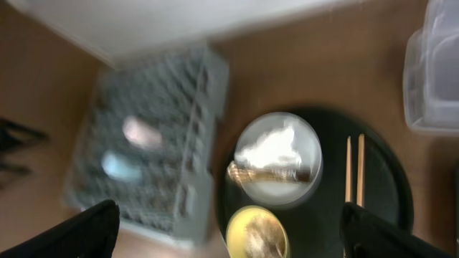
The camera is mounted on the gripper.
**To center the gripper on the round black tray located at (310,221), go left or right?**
I'd say right.

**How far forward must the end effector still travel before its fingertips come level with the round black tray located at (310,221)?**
Approx. 248mm.

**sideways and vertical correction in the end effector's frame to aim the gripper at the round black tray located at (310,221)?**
Shift 152mm to the right and 266mm down.

